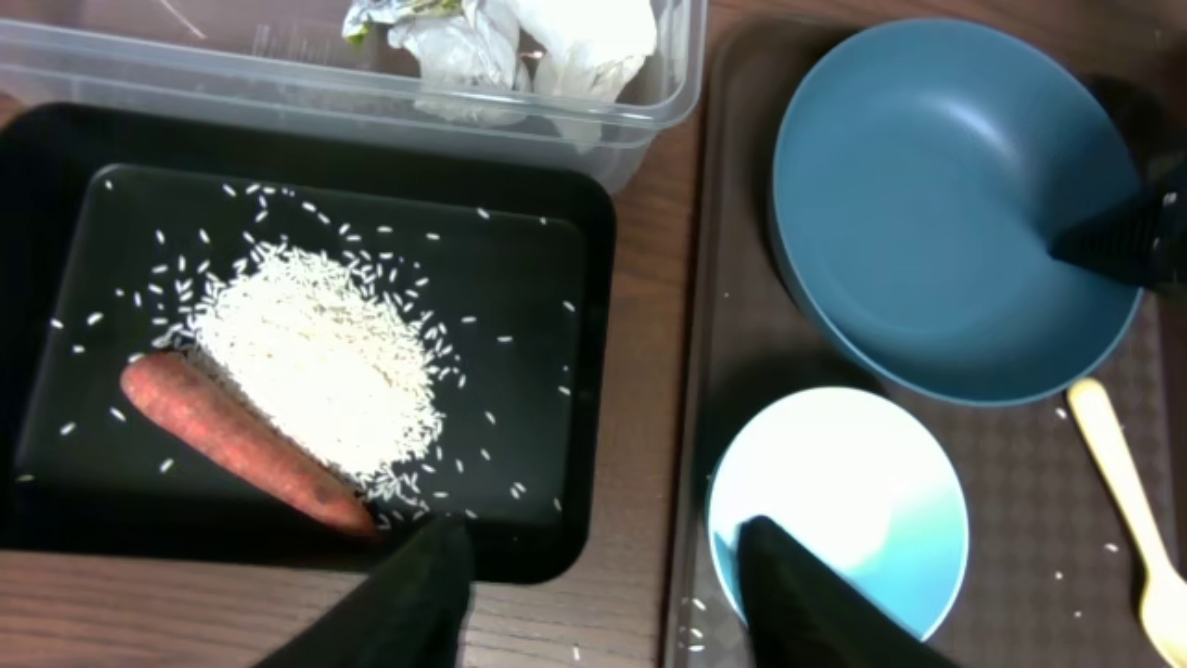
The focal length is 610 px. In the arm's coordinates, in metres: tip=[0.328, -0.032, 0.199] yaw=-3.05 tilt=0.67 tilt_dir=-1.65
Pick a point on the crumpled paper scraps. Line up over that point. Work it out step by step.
Crumpled paper scraps: pixel (587, 34)
Where the gripper would land: (536, 488)
Gap right in the picture ≈ 0.014 m
Gap up in the picture ≈ 0.210 m
Picture right, in the arm's axes = (cos(yaw), sin(yaw)) = (cos(-3.05), sin(-3.05)) = (-0.996, -0.091)
Picture up, in the arm's axes = (-sin(yaw), cos(yaw)) = (0.091, -0.996)
Move = gap right · picture right + gap up · picture up = 0.014 · (-0.996, -0.091) + 0.210 · (0.091, -0.996) = (0.005, -0.210) m
New position = tip + move = (0.328, -0.032) + (0.005, -0.210) = (0.333, -0.242) m
Length of the move = √(0.005² + (-0.210)²) = 0.210 m
Already lined up (within 0.02 m)? 0.210 ≥ 0.02, so no
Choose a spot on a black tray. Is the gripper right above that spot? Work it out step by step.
Black tray: pixel (76, 501)
Where the gripper would land: (536, 488)
Gap right in the picture ≈ -0.207 m
Gap up in the picture ≈ -0.008 m
Picture right, in the arm's axes = (cos(yaw), sin(yaw)) = (cos(-3.05), sin(-3.05)) = (-0.996, -0.091)
Picture up, in the arm's axes = (-sin(yaw), cos(yaw)) = (0.091, -0.996)
Move = gap right · picture right + gap up · picture up = -0.207 · (-0.996, -0.091) + (-0.008) · (0.091, -0.996) = (0.205, 0.027) m
New position = tip + move = (0.328, -0.032) + (0.205, 0.027) = (0.533, -0.005) m
Length of the move = √(0.205² + 0.027²) = 0.207 m
Lined up (within 0.02 m)? 0.207 ≥ 0.02, so no
